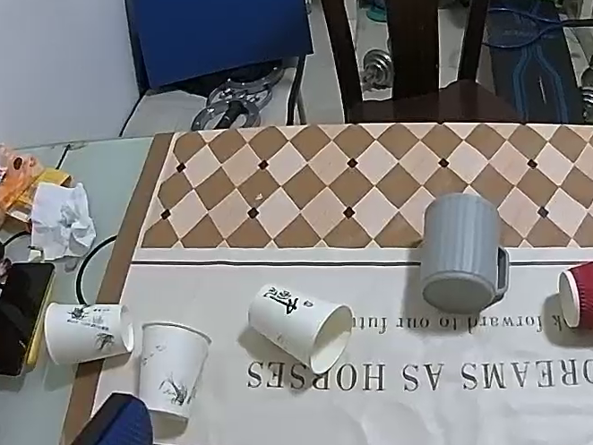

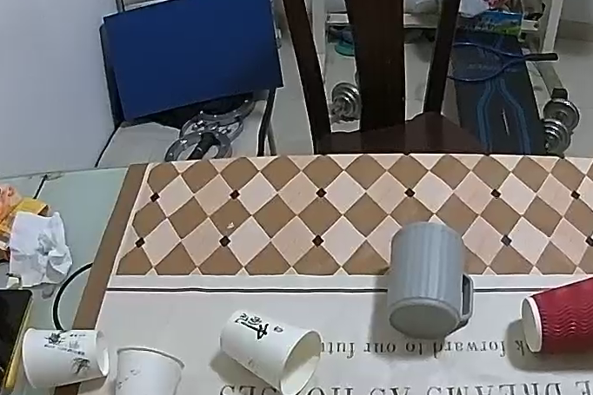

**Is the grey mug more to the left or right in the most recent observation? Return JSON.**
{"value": "right"}

